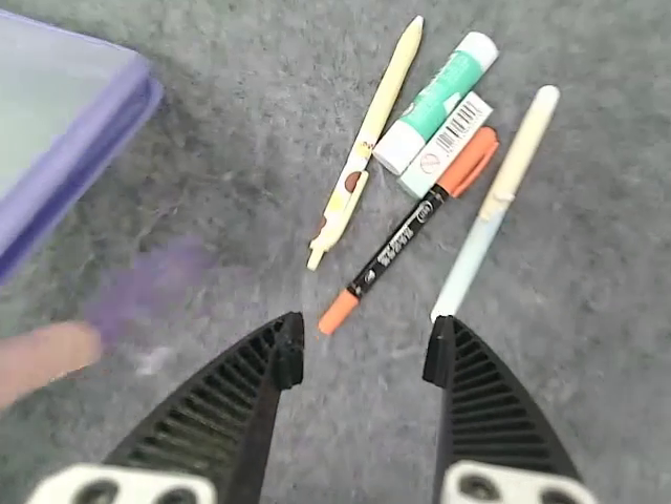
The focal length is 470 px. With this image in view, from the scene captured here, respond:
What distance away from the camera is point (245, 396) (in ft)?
0.32

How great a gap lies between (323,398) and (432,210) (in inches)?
4.77

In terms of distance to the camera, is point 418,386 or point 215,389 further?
point 418,386

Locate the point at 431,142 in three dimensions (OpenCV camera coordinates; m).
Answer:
(0.045, -0.058, 0.248)

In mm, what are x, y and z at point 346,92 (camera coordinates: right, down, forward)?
(1, -88, 261)

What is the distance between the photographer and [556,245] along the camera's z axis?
0.870ft

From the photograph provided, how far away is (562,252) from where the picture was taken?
10.45 inches

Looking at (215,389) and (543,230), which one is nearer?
(215,389)

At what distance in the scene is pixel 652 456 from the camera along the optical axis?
0.886 feet

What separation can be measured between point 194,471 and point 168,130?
0.724ft

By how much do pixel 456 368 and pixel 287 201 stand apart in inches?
6.77

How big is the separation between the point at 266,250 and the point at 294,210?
1.05 inches

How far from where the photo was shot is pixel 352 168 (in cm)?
25.9

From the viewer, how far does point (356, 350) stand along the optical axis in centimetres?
26.6

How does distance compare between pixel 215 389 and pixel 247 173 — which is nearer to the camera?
pixel 215 389

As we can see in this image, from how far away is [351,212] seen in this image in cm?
26.2

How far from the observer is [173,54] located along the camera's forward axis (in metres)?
0.26

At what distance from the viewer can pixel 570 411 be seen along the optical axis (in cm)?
26.7

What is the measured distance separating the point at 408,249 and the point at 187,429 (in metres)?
0.19

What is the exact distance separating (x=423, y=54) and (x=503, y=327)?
15.8 cm

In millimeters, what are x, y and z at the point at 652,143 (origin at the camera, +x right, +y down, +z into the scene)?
(172, -61, 265)
